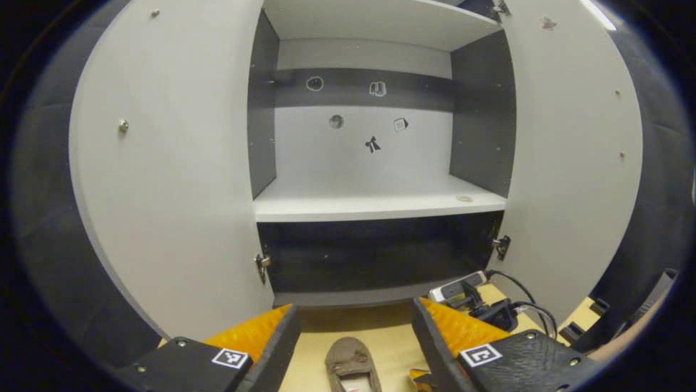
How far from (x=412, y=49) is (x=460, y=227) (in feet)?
1.835

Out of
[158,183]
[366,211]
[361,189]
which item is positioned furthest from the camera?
[361,189]

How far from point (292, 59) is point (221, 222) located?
0.458 meters

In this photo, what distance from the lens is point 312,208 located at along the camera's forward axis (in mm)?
338

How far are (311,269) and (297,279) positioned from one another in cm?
4.5

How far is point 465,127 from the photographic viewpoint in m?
0.496

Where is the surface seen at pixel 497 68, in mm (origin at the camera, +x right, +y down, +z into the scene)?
(321, -309, 339)

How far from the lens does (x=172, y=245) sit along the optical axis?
12.9cm

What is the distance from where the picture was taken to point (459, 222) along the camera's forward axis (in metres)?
0.548

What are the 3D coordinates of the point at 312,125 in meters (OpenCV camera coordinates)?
(-0.081, -0.183, 0.497)

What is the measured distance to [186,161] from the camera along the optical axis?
152mm

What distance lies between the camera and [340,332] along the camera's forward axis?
39.0 cm

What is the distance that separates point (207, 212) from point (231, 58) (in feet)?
0.657

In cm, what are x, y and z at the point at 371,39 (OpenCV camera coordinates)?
(6.0, -45.7, 45.7)

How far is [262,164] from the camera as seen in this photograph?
406mm

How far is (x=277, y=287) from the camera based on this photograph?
0.409 meters

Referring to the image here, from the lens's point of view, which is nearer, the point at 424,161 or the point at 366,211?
the point at 366,211

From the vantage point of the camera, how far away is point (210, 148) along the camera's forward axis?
0.191 metres

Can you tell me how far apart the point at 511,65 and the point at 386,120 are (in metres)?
0.337

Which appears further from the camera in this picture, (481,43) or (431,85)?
(431,85)

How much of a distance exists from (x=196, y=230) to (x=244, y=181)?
129 mm

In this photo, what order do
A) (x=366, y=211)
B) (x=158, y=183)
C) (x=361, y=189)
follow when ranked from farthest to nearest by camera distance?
(x=361, y=189)
(x=366, y=211)
(x=158, y=183)

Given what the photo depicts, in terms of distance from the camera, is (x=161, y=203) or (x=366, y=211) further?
(x=366, y=211)
